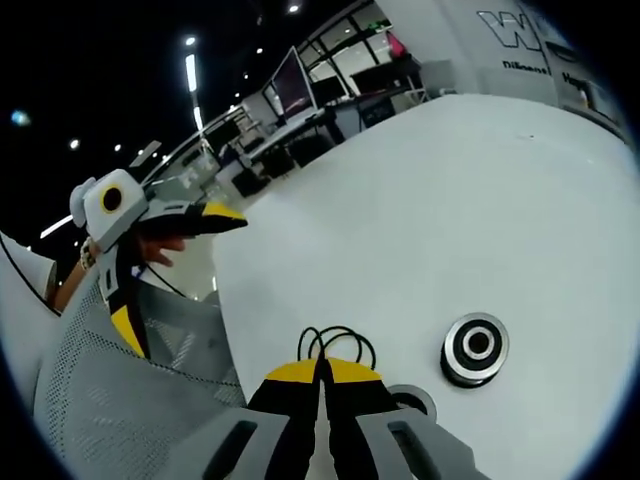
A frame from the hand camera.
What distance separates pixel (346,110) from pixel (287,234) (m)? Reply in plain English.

The segment joining pixel (346,110) and pixel (287,234) has a length of 1.90 m.

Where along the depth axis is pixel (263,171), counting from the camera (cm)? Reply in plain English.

Relative to the camera, pixel (263,171) sits at a depth of 351 cm.

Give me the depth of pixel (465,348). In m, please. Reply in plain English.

Measured from the camera, pixel (465,348) is 0.09 m away.

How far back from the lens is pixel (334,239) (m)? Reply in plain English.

From the viewpoint of this photo, pixel (334,239) is 0.24 m away.

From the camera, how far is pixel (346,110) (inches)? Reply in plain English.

The camera sees pixel (346,110) at a depth of 65 in.

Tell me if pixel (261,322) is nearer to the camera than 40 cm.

Yes

